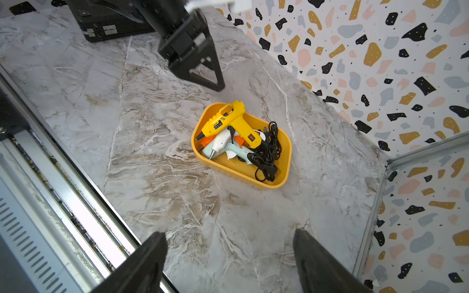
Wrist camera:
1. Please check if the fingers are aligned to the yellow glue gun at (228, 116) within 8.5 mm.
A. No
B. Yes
A
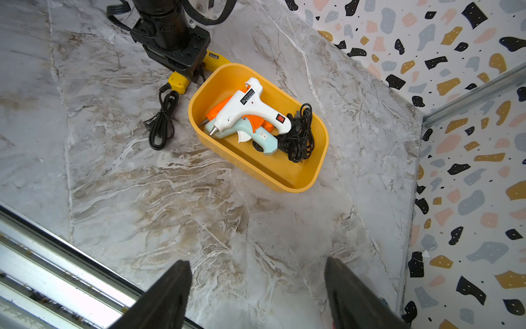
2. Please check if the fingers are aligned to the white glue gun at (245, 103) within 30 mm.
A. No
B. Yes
A
